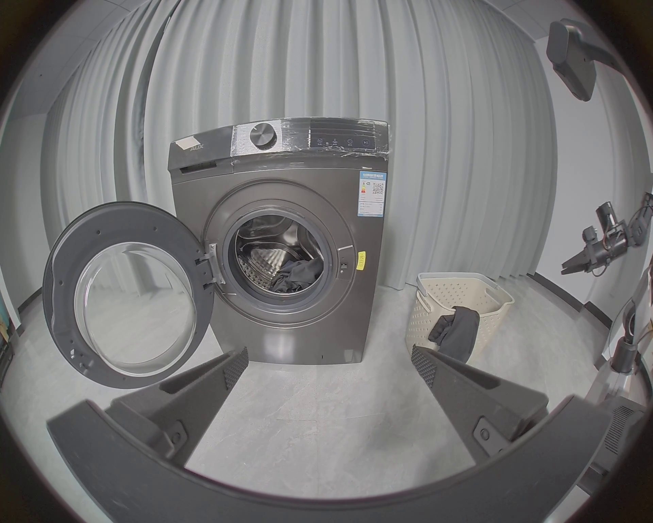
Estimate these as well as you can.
(1) how far away is pixel (295,338) from the drum near (262,262)
Solution: 15.5 inches
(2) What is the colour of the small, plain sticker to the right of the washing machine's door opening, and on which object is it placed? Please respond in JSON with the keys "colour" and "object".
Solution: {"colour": "yellow", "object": "washing machine"}
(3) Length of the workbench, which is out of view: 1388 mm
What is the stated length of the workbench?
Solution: The stated length of the workbench is 1388 mm.
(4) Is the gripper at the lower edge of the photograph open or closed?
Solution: The gripper is open.
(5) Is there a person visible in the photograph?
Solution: No, there is not.
(6) Could you check if pixel (433,196) is closer to the camera than 50 inches? Yes or no?
Solution: yes
(7) Find which of the drum near (262,262) and pixel (373,387) lies farther from the camera.
Solution: the drum near (262,262)
